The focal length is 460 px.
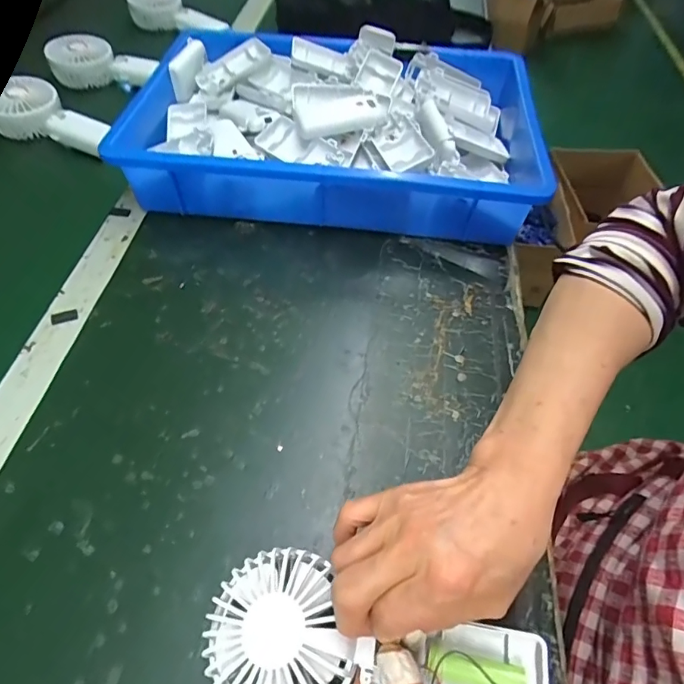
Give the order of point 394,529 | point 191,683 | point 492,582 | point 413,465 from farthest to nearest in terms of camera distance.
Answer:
1. point 413,465
2. point 191,683
3. point 394,529
4. point 492,582

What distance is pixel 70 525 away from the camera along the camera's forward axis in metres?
0.321

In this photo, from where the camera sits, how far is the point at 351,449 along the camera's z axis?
0.362 meters

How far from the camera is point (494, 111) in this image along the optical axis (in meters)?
0.620

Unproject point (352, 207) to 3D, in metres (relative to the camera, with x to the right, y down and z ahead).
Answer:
(0.011, -0.137, 0.472)

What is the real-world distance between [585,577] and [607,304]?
0.660 ft

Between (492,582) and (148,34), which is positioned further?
(148,34)

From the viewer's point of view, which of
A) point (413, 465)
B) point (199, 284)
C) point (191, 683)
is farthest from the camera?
point (199, 284)

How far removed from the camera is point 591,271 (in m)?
0.297

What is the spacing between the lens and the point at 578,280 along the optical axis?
301 millimetres

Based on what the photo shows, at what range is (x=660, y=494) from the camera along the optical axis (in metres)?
0.348

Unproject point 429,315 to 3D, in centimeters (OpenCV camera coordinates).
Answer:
(8.4, -2.5, 44.2)

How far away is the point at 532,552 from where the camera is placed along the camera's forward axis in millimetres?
233

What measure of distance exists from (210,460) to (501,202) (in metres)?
0.347

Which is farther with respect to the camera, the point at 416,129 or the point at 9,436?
the point at 416,129

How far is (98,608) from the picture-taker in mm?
293

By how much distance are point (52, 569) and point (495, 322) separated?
1.312 ft

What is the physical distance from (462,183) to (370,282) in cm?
12.6

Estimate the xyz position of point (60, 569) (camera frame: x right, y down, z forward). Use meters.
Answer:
(-0.185, 0.150, 0.305)

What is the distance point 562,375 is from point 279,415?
211 mm

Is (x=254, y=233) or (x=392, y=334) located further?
(x=254, y=233)

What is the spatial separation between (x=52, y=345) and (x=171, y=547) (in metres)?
0.213

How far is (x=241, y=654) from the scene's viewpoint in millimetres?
247
